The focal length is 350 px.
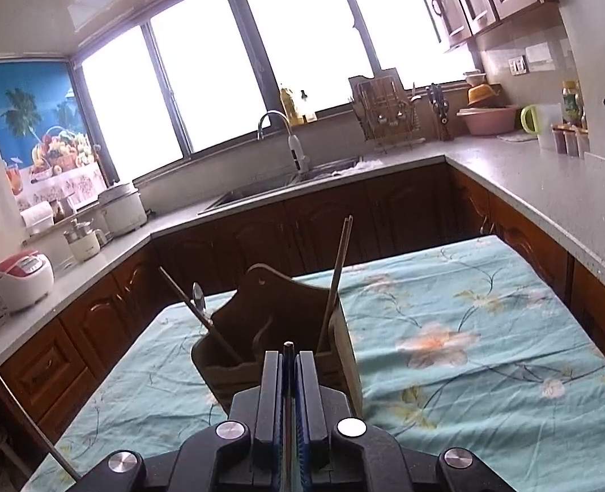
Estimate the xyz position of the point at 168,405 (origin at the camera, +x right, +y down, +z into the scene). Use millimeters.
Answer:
(-183, 218, 418)

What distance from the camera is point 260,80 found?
1.847 meters

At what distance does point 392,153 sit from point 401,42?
76.7cm

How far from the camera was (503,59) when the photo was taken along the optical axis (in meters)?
1.301

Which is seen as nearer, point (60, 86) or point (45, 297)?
point (45, 297)

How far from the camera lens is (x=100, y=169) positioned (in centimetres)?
206.0

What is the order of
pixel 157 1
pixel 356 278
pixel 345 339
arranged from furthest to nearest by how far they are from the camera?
1. pixel 157 1
2. pixel 356 278
3. pixel 345 339

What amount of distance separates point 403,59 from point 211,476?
6.768 feet

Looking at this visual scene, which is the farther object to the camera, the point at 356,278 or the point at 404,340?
the point at 356,278

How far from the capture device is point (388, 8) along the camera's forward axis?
5.256 ft

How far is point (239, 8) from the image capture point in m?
1.692

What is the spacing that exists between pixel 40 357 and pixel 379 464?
119.1cm

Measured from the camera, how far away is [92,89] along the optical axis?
1.941 m

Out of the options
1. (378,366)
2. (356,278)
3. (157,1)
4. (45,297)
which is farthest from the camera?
(157,1)

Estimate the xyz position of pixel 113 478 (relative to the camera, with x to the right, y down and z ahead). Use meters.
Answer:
(-0.040, 0.049, 0.053)

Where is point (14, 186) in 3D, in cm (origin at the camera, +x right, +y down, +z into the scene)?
(-145.9, -33.6, 131.3)

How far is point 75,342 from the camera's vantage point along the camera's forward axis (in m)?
1.000

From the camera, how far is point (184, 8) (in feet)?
5.671

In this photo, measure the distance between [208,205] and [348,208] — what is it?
757 millimetres

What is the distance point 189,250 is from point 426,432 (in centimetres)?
141.7

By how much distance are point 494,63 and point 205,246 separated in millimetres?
1712

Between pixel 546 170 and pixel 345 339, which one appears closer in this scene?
pixel 345 339

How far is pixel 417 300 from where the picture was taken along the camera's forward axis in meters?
0.496
